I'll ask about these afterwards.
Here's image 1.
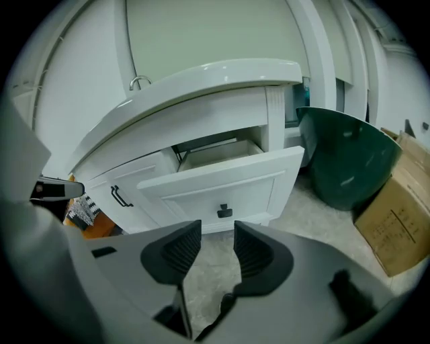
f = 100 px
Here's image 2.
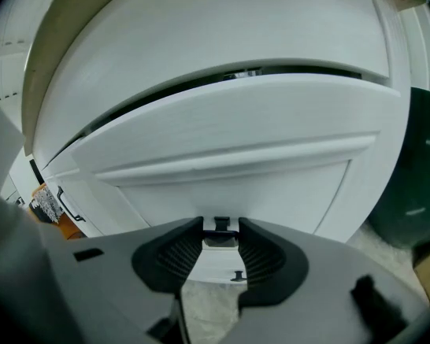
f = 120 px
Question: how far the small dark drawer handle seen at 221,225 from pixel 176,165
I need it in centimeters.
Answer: around 7.1 cm

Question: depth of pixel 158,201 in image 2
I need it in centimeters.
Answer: around 11.4 cm

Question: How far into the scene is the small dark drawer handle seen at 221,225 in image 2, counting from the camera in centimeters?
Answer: around 11.1 cm

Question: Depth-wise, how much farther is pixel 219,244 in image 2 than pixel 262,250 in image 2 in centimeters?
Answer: around 3.6 cm

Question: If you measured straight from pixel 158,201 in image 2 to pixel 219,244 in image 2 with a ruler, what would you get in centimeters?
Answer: around 7.4 cm

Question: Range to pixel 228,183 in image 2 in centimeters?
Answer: around 9.4 cm

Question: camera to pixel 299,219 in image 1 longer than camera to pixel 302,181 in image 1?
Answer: nope

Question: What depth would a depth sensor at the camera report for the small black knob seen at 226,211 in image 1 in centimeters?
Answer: around 19.2 cm

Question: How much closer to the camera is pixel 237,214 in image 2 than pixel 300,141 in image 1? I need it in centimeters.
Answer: 59.5 cm

